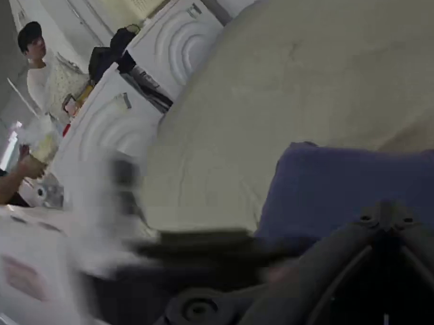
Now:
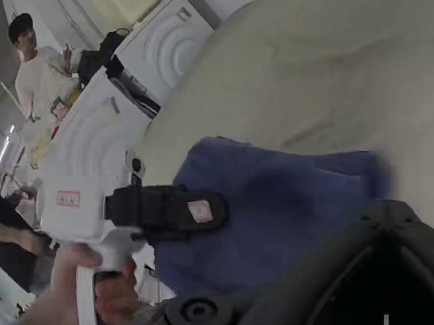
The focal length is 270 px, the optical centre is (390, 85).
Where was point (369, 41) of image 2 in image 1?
[378, 40]
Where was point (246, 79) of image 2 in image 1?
[257, 75]
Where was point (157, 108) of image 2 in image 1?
[169, 103]
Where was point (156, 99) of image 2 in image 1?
[168, 94]
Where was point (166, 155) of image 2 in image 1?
[175, 149]
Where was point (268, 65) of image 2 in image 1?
[279, 62]
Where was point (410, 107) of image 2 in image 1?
[418, 103]
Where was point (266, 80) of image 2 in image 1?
[277, 76]
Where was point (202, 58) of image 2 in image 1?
[211, 55]
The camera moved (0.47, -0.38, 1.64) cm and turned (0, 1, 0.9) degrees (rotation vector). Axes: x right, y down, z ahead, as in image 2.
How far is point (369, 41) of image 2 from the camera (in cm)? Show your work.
Match in image 1: (378, 40)
Lens distortion: small
Corrected for the turn = (378, 40) rotated by (0, -1, -0.9) degrees = (373, 40)
Disparity in x = 373 − 369 = 4 px, too small to triangulate
Estimated depth ≈ 37.0 cm
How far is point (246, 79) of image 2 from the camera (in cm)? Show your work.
Match in image 1: (257, 75)
Lens distortion: too large to triangulate
Estimated depth ≈ 49.8 cm
